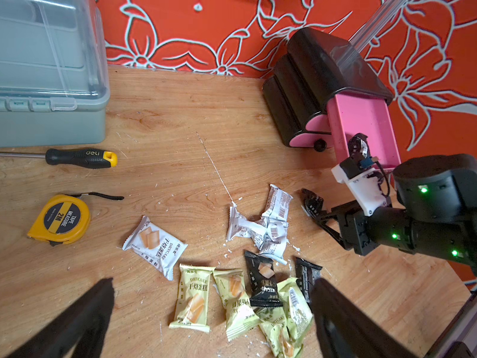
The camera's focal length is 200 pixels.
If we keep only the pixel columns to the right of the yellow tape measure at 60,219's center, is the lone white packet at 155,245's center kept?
yes
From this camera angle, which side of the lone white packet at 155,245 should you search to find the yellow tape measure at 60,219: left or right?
left
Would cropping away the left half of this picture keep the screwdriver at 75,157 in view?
no
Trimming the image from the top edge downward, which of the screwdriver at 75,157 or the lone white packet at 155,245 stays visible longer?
the lone white packet
